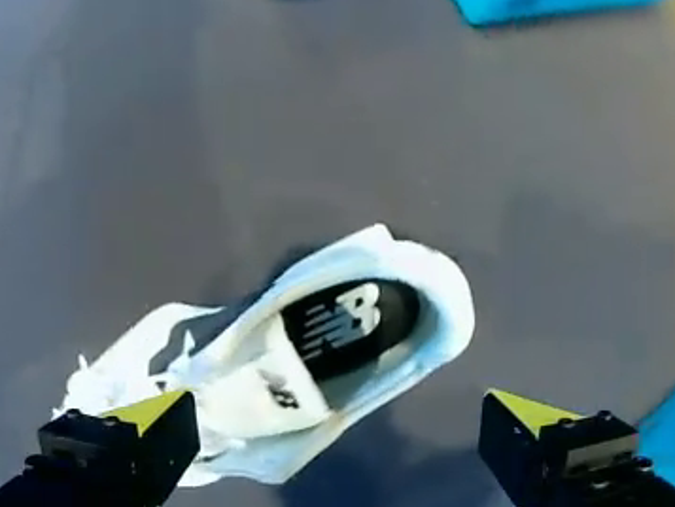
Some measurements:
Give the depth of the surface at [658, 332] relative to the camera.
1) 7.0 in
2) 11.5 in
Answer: 2
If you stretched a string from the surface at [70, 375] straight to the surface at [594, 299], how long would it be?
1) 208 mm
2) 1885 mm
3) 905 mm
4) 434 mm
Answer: 4
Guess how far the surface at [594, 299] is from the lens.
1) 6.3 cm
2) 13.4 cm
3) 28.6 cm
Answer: 3
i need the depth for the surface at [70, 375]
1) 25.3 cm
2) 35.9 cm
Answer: 1
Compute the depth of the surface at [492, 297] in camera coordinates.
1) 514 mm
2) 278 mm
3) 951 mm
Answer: 2
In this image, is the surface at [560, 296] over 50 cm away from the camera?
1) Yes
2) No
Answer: 2
